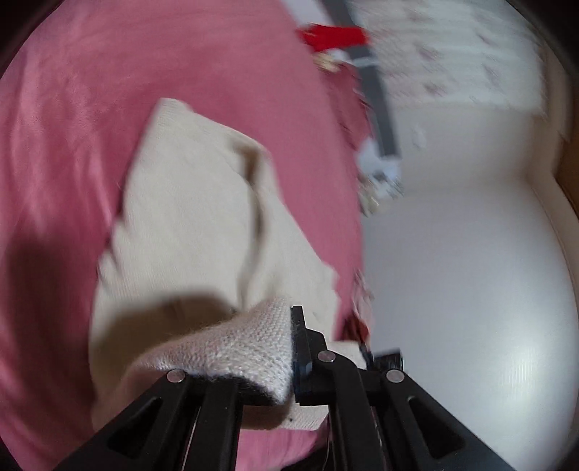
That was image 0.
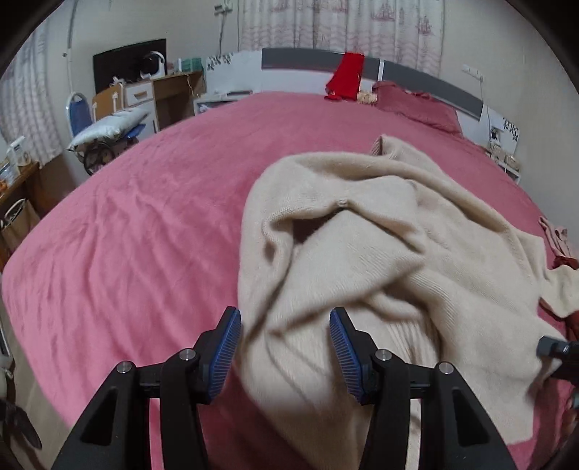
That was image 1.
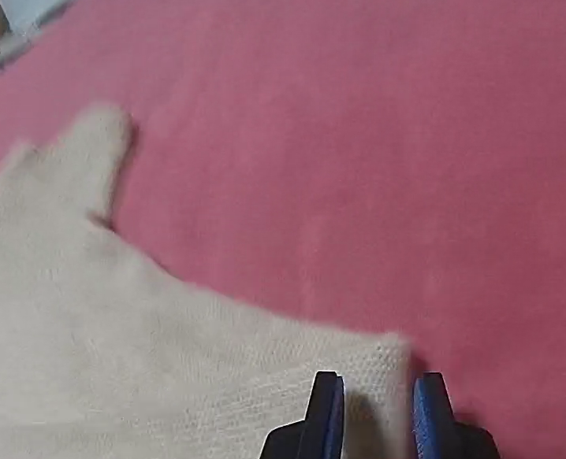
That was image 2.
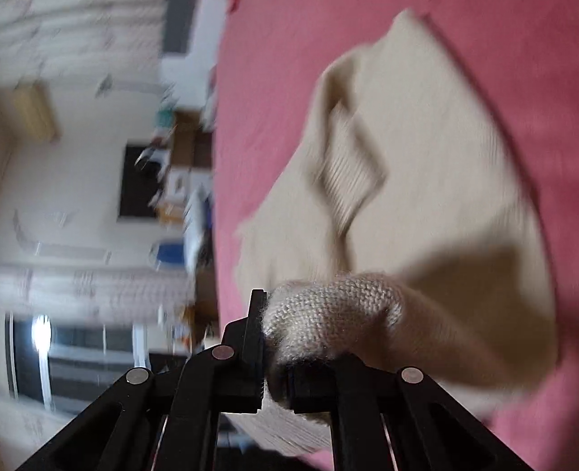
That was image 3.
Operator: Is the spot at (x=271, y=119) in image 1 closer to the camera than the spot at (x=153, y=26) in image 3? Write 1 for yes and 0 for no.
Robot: 1
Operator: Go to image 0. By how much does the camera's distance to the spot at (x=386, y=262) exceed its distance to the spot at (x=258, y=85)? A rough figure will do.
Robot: 1601 mm.
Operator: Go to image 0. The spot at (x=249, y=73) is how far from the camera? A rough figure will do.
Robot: 290 mm.
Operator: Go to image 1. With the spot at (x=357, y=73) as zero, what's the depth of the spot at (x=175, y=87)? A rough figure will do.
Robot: 212 mm.
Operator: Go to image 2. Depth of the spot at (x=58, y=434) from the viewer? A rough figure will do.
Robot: 185 mm.
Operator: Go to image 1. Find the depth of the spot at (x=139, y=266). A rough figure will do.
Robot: 208 mm.
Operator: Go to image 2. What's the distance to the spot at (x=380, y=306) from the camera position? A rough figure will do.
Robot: 192 mm.
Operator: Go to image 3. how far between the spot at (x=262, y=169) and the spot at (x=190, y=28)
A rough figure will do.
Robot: 1642 mm.
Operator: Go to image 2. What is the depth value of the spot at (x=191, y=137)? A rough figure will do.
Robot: 351 mm.
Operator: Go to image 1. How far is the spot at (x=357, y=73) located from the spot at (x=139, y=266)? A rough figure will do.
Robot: 1915 mm.
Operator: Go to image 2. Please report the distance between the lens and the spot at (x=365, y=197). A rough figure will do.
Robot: 241 mm.
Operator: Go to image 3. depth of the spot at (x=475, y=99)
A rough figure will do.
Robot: 116 mm.
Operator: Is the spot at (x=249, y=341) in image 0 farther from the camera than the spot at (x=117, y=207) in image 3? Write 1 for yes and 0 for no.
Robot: 0
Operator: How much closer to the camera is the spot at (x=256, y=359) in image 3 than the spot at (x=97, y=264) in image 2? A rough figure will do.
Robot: 186 mm.
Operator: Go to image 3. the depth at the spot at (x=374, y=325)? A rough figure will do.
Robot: 92 mm.
